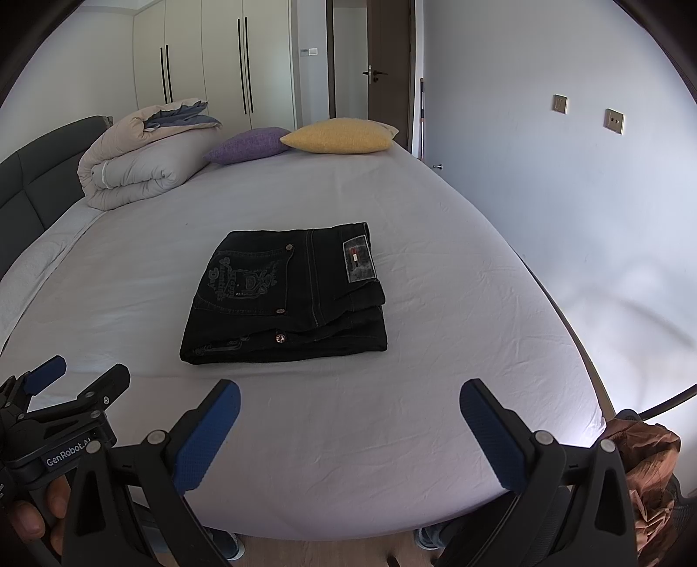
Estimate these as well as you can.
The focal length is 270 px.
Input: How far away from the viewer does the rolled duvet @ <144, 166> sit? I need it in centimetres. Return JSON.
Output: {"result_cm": 79.6}
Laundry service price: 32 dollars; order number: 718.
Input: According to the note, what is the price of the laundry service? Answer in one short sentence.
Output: The laundry service costs 32 dollars.
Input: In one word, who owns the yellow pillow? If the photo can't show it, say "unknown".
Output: Unknown
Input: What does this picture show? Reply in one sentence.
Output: It shows a bedroom where a folded black garment lies on a bed with pale sheets, with pillows and bundled bedding behind it and black gripper jaws in the foreground.
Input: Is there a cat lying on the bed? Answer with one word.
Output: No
